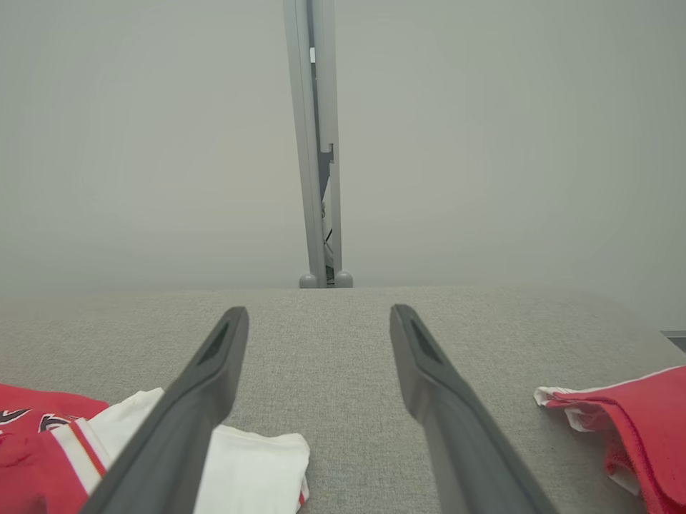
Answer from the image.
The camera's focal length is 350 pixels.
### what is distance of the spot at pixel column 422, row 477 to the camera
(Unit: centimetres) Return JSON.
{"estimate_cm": 21.9}

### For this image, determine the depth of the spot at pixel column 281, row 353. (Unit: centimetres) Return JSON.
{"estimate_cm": 33.0}

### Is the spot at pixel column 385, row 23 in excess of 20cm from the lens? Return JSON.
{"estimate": true}

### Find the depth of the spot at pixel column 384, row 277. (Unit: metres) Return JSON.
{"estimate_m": 0.774}

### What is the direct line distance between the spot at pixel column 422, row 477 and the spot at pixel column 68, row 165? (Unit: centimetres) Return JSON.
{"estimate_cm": 78.7}

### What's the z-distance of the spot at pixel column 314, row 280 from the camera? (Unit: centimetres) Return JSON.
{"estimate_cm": 76.2}

